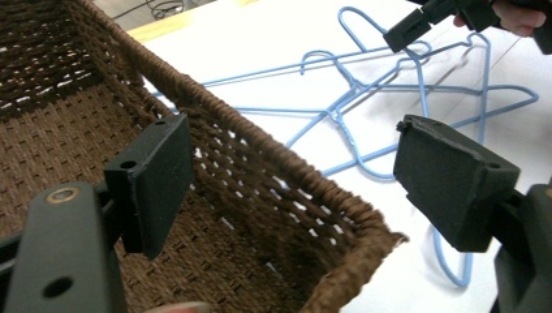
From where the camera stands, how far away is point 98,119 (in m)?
0.30

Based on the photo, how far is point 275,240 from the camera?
174 mm

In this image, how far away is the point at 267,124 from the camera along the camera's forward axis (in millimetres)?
311

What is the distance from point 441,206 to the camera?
8.2cm

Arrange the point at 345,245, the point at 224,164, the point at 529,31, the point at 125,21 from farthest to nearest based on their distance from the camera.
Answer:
1. the point at 125,21
2. the point at 529,31
3. the point at 224,164
4. the point at 345,245

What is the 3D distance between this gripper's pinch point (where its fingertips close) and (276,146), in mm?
23

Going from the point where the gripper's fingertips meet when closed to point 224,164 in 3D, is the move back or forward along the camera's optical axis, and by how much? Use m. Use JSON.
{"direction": "forward", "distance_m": 0.072}

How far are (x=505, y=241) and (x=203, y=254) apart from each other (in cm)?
18.8

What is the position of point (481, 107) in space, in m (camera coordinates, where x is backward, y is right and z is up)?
(-0.336, 0.246, 0.059)

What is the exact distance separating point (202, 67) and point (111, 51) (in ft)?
0.46

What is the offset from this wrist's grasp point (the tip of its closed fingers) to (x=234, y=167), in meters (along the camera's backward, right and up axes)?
(-0.063, -0.029, -0.011)

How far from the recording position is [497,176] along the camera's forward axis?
6.8 cm

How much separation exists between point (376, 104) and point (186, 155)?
11.27 inches

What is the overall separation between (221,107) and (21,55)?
11.32 inches

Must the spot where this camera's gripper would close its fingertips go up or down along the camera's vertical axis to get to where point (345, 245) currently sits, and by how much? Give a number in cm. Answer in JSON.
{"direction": "down", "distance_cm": 4.1}

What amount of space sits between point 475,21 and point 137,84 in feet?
1.06

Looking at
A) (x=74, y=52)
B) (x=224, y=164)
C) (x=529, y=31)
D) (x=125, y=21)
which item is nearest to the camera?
(x=224, y=164)

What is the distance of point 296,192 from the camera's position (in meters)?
0.13

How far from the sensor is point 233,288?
0.643 ft

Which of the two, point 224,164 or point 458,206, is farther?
point 224,164

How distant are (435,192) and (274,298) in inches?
5.75

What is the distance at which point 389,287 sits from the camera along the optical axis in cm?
20.3

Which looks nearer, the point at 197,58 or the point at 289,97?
the point at 289,97

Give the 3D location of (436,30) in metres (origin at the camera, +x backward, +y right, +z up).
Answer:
(-0.459, 0.263, 0.206)

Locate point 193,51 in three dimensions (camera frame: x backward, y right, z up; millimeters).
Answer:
(-406, -119, 151)

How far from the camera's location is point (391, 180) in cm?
26.5

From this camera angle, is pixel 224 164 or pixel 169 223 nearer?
pixel 169 223
